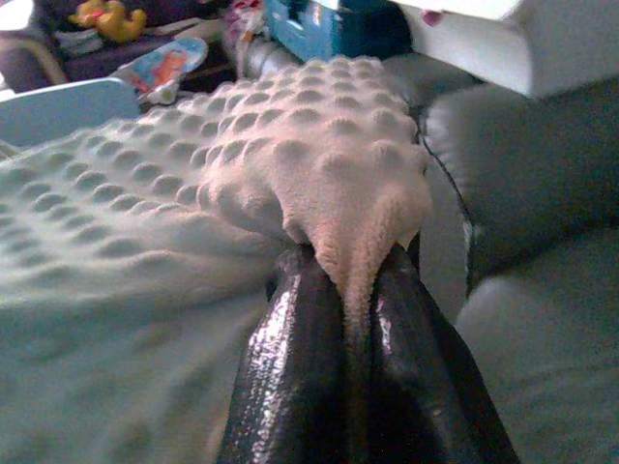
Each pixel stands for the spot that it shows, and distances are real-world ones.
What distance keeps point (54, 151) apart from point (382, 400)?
0.167 metres

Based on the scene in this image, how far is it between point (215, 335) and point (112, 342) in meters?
0.023

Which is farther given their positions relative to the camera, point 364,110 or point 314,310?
point 364,110

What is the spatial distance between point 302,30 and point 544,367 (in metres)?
0.884

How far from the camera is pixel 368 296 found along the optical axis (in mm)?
70

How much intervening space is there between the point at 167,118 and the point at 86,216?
0.192 ft

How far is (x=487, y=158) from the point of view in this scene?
51.4 cm

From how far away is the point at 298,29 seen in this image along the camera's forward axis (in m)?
1.008

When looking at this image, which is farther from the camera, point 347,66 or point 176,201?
point 347,66

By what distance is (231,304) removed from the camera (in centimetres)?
10.1

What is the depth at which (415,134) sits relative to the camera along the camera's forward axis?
4.96 inches

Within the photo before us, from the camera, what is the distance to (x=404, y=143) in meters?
0.111

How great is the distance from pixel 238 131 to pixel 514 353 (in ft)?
1.518

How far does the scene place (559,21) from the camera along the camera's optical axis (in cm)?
47.1

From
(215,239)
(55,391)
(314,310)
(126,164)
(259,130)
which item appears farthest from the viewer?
(126,164)

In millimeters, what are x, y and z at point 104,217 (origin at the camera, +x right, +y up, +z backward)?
(-67, 3, -126)

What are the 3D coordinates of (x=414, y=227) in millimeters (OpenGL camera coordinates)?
(22, 0, -87)

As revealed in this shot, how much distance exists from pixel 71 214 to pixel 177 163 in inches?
1.57

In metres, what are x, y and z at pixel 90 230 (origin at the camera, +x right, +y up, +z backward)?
(-0.068, -0.001, -0.119)

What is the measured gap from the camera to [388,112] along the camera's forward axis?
125 mm

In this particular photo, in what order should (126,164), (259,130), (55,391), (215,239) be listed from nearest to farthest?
(55,391), (215,239), (259,130), (126,164)

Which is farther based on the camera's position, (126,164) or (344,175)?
(126,164)

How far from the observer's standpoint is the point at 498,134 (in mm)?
528
